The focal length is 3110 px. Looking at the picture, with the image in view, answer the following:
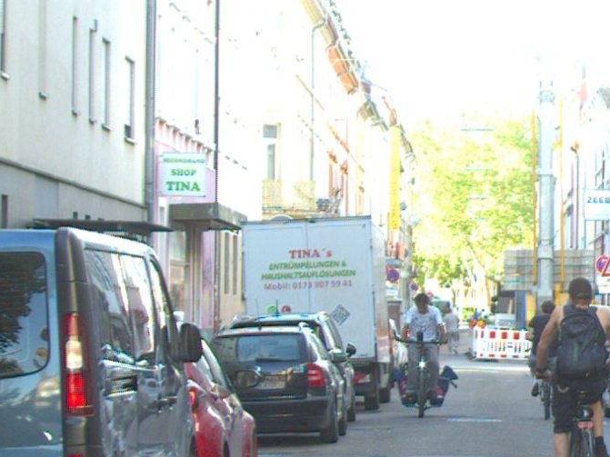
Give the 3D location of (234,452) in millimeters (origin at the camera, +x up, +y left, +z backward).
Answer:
(-1455, 463, -20406)

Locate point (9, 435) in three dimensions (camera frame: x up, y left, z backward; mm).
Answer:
(-971, 1394, -14738)

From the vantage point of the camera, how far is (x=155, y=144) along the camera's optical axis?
175 feet

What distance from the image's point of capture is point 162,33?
53.8 meters

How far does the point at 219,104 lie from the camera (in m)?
64.1

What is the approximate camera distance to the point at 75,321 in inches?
582

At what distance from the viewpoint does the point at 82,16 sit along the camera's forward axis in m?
43.9

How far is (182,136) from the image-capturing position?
57652mm

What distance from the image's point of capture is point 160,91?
54367mm

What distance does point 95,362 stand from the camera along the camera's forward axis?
1476 cm

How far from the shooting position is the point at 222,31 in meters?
65.1

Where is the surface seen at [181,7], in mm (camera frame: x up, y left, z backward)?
(3928, 2217, -56176)
